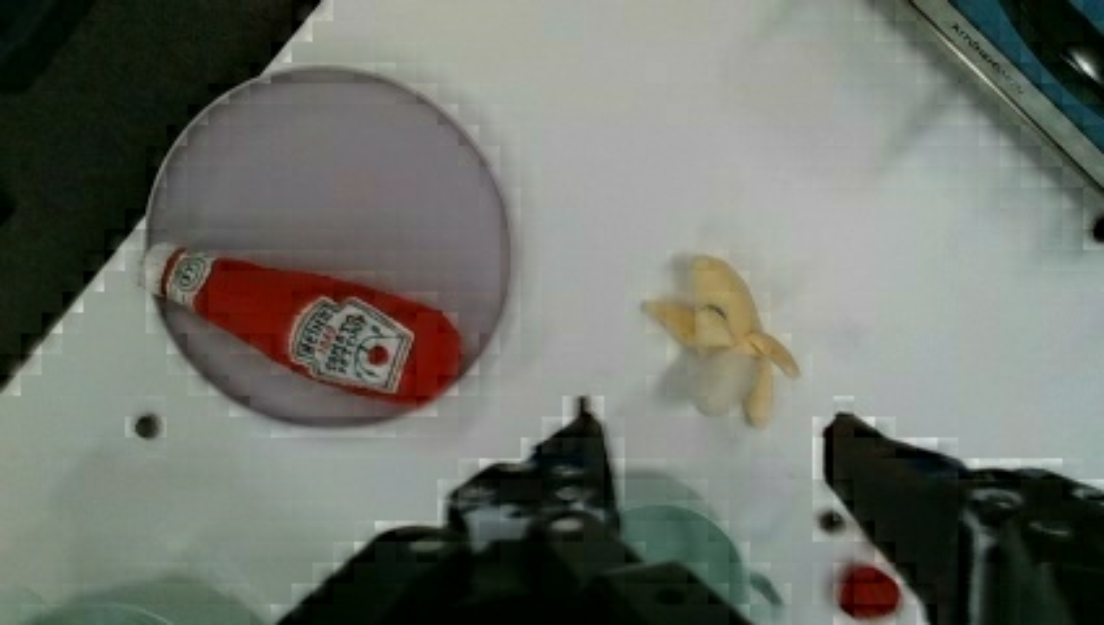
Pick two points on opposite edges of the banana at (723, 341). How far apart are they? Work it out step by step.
True size ≈ 6.2 cm
Endpoints: (685, 367), (759, 318)
Size in the image = sqrt((759 - 685)^2 + (367 - 318)^2) = 89 px
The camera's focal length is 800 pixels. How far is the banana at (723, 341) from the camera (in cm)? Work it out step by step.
Depth = focal length * true size / size in the image = 800 * 6.2 / 89 = 55.7 cm
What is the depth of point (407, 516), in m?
0.569
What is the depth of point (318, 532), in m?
0.568
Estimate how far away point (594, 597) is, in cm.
8.4
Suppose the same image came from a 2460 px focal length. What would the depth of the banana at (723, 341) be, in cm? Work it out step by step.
Depth = focal length * true size / size in the image = 2460 * 6.2 / 89 = 171.4 cm
